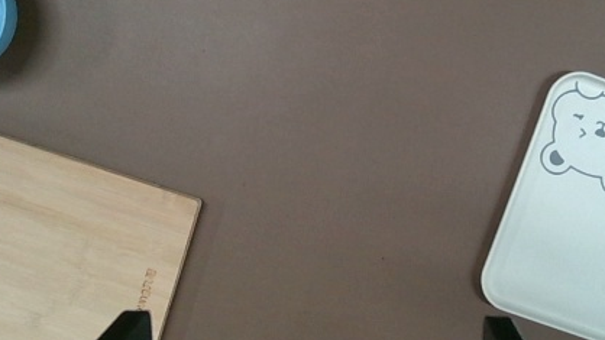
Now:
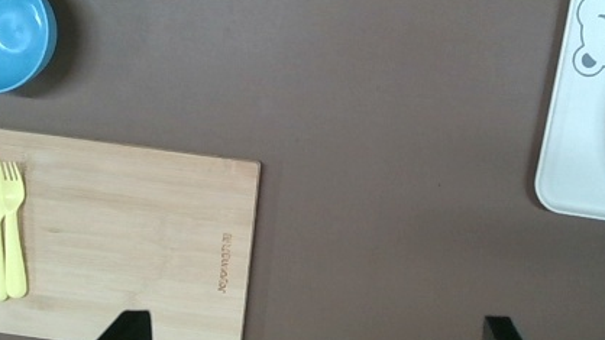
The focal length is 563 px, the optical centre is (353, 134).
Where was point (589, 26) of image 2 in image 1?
[563, 124]
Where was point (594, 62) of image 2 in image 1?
[561, 161]
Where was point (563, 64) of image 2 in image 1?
[530, 157]
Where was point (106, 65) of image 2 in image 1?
[61, 71]
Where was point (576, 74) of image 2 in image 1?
[542, 169]
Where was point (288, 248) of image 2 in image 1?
[213, 296]
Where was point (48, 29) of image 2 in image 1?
[5, 22]
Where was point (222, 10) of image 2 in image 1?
[192, 37]
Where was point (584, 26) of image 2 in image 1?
[557, 122]
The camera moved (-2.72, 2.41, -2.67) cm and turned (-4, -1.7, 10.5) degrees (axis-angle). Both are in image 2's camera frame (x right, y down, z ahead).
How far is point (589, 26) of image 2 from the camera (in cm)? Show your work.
Same point in image 1: (563, 124)
Lens distortion: small
With the camera's turn undone = (563, 124) rotated by (4, 1.7, -10.5) degrees = (574, 44)
Disparity in y = 44 - 26 = 18 px
Pixels from centre = 44 - 134 = -90 px
Depth = (focal length × move down - pixels from centre × move ahead) / disparity = (563 × 2.41 - (-90) × (-2.67)) / 18 = (1356.83 - 240.3) / 18 = 1116.53 / 18 = 62.0 cm
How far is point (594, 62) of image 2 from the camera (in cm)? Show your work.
Same point in image 1: (561, 161)
Lens distortion: small
With the camera's turn undone = (561, 161) rotated by (4, 1.7, -10.5) degrees = (578, 82)
Disparity in y = 82 - 62 = 20 px
Pixels from centre = 82 - 134 = -52 px
Depth = (focal length × move down - pixels from centre × move ahead) / disparity = (563 × 2.41 - (-52) × (-2.67)) / 20 = (1356.83 - 138.84) / 20 = 1217.99 / 20 = 60.9 cm
